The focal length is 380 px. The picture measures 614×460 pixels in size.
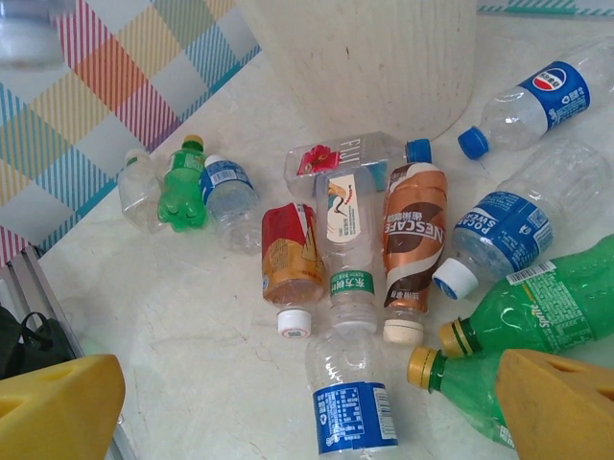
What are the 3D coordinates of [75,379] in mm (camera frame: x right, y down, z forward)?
(-46, 30, 76)

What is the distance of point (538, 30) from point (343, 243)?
40.6cm

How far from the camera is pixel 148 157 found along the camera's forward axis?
0.60m

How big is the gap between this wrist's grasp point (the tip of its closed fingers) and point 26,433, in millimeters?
56

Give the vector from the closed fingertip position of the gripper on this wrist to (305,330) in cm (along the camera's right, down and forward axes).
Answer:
(0.1, 5.3, 24.3)

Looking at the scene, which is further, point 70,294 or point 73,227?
point 73,227

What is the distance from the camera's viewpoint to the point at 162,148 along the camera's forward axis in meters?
0.67

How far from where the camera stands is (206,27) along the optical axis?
2.329ft

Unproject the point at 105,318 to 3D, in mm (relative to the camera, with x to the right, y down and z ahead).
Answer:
(-254, 113, 483)

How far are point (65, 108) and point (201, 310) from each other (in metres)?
0.44

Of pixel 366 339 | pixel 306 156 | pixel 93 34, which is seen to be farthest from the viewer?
pixel 93 34

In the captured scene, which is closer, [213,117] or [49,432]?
[49,432]

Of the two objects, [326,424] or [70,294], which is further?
[70,294]

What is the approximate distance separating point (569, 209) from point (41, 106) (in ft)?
2.32

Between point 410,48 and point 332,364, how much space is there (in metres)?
0.28

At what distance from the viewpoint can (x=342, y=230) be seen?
1.129 ft

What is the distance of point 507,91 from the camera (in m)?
0.38

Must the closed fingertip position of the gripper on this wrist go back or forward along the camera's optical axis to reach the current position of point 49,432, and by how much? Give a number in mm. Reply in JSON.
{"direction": "back", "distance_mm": 25}

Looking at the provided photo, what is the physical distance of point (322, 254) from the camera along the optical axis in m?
0.35

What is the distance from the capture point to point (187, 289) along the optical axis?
1.496 feet

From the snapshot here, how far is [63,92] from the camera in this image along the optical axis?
23.57 inches

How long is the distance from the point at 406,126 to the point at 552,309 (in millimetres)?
240

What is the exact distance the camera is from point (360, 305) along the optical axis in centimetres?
31.7

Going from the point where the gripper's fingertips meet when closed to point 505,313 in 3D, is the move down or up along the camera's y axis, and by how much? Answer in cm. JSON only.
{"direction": "down", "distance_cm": 2.4}

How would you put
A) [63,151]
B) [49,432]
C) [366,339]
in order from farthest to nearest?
[63,151]
[366,339]
[49,432]

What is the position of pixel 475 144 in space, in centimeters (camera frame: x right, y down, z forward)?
(17.7, -8.9, 38.3)

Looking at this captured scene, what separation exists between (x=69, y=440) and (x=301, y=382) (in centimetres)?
28.7
